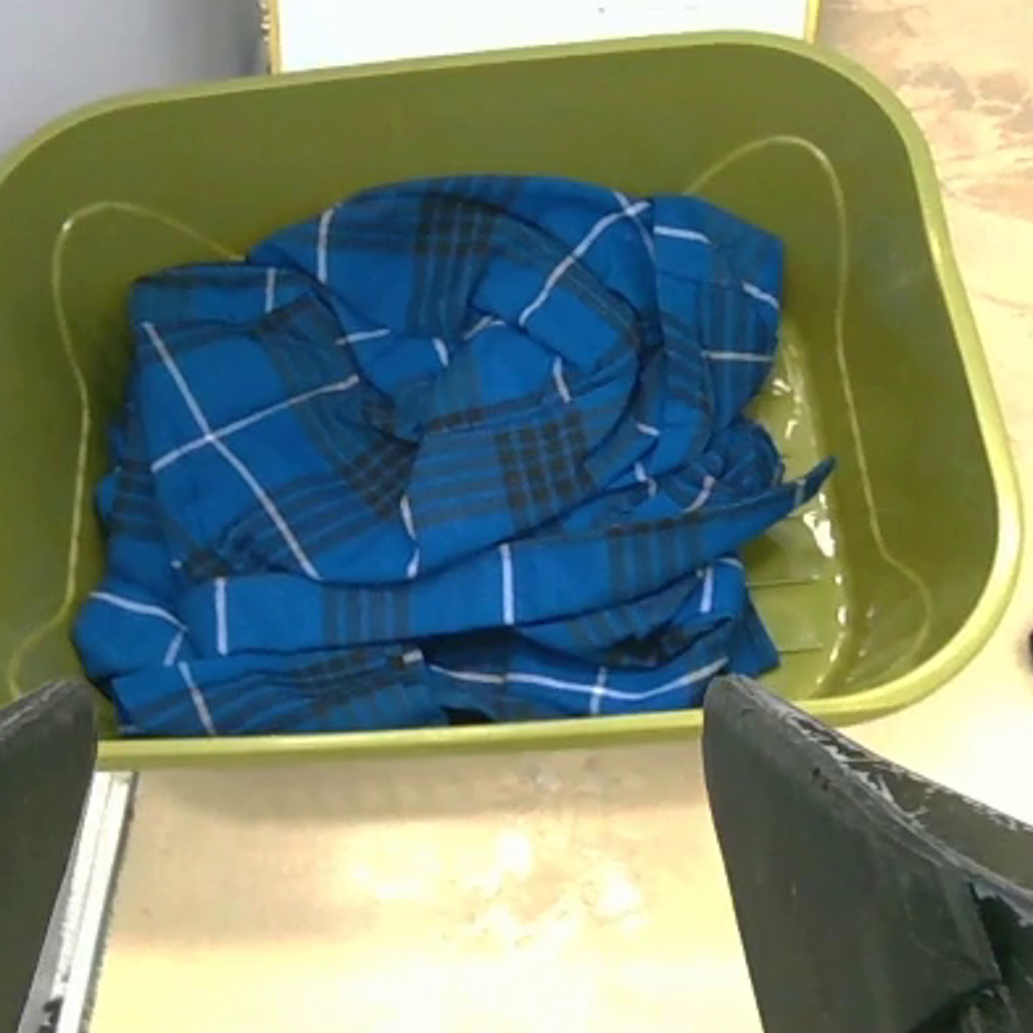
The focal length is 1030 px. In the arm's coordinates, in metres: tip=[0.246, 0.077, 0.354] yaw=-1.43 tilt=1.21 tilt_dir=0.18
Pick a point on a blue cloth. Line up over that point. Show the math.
Blue cloth: at (444, 467)
Where the gripper would land: (508, 861)
Offset right in the image ≈ -0.020 m
Offset up in the image ≈ 0.158 m
Image right, in the arm's axes = (cos(yaw), sin(yaw)) = (cos(-1.43), sin(-1.43)) = (0.140, -0.990)
Image up, in the arm's axes = (-sin(yaw), cos(yaw)) = (0.990, 0.140)
Move = offset right × image right + offset up × image up = -0.020 × (0.140, -0.990) + 0.158 × (0.990, 0.140) = (0.154, 0.042) m
Goal = tip + move = (0.246, 0.077) + (0.154, 0.042) = (0.400, 0.119) m
Distance to move = √(0.154² + 0.042²) = 0.160 m
Lined up to begin with (within 0.02 m)? 0.160 ≥ 0.02, so no
